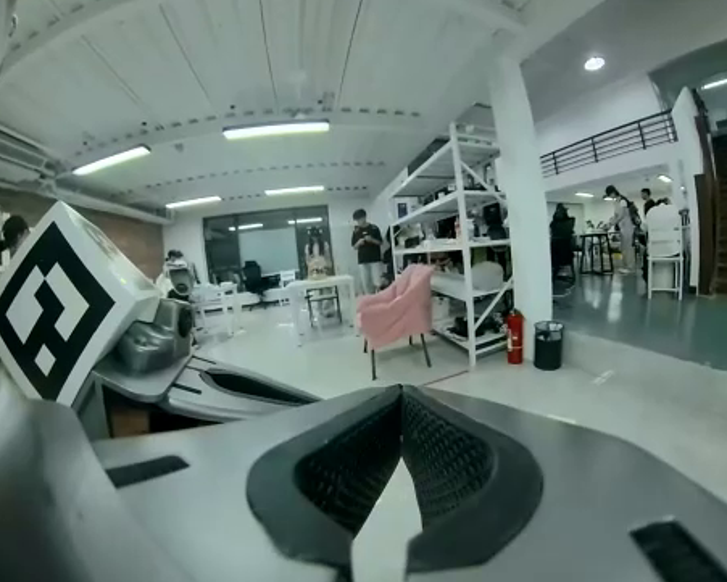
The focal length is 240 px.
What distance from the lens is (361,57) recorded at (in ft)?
5.465

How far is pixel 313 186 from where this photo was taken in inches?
196.95

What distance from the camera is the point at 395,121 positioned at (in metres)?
2.699

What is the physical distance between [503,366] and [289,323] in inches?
132.56

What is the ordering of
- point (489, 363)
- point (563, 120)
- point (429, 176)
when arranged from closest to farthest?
point (489, 363)
point (429, 176)
point (563, 120)

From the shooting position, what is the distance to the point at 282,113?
8.119ft

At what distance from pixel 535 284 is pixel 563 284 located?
1774 mm

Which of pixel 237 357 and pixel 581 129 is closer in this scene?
pixel 237 357

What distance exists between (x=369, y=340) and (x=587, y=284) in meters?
2.948

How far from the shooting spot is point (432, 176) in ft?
7.985

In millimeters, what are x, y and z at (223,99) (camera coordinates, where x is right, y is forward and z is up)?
(-1558, 2013, 1944)

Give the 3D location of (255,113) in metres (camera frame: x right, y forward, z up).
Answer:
(-1.350, 2.410, 2.034)

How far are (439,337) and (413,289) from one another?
0.925 m

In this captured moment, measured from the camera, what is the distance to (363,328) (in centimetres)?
193.7

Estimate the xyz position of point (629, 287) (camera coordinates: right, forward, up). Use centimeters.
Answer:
(308.7, 186.1, -2.9)

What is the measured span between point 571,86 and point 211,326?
10700mm

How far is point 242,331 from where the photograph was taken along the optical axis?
395.2 cm

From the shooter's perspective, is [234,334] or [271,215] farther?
[271,215]

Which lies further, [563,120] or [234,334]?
[563,120]

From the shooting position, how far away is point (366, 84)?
2.077 metres

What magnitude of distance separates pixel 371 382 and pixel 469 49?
3.055 m

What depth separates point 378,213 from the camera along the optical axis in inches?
214.97

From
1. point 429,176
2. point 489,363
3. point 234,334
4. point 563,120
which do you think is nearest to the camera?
point 489,363
